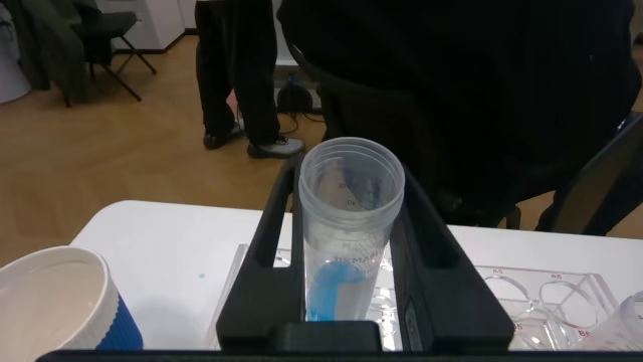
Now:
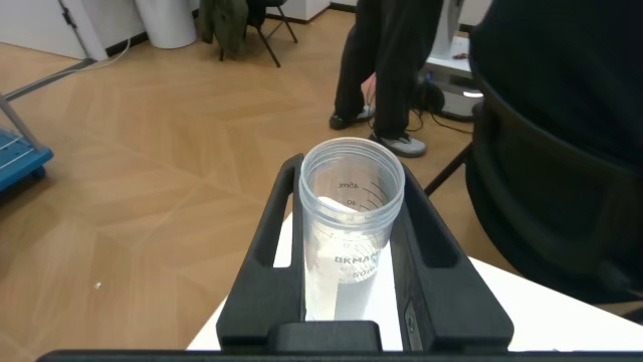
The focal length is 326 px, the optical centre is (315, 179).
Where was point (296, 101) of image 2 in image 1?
[165, 130]
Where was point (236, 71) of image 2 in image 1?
[89, 115]
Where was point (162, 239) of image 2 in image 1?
hidden
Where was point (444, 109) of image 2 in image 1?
[314, 106]
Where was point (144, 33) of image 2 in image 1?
out of view
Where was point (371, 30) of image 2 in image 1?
[215, 42]
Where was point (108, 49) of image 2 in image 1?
out of view
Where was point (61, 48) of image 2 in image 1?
out of view
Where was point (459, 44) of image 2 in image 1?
hidden
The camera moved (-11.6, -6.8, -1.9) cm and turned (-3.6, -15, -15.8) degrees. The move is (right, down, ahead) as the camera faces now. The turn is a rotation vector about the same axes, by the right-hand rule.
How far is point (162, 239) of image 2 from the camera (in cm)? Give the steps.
In image 1: hidden, so can't triangulate
Depth ≈ 121.5 cm
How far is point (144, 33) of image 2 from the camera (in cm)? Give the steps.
In image 1: out of view, so can't triangulate
Depth ≈ 248.4 cm
